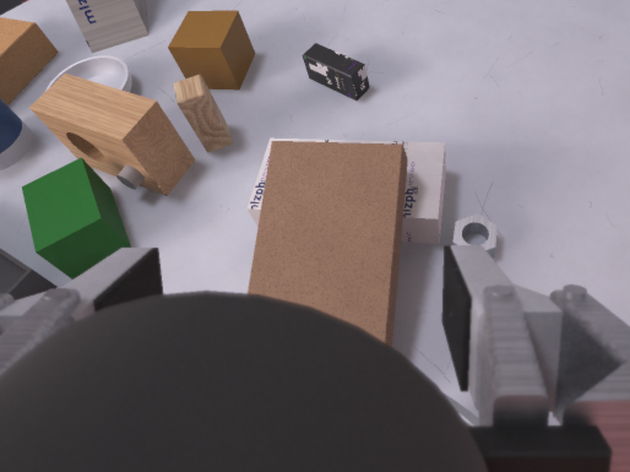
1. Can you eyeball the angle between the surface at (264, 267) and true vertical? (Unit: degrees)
approximately 72 deg
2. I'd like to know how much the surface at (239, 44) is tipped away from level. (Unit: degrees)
approximately 90 deg
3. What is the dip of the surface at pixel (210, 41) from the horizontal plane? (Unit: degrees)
approximately 1 deg
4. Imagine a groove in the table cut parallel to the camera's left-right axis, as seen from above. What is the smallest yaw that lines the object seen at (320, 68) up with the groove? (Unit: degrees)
approximately 41 deg
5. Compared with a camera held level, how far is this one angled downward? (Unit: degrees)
approximately 57 deg
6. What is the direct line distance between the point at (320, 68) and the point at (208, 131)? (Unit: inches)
approximately 3.9 in
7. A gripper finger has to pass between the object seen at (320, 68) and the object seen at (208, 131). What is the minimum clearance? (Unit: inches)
approximately 3.1 in
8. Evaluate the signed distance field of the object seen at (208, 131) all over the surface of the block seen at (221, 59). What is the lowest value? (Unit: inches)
approximately 1.6 in
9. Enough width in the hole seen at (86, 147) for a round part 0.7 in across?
yep
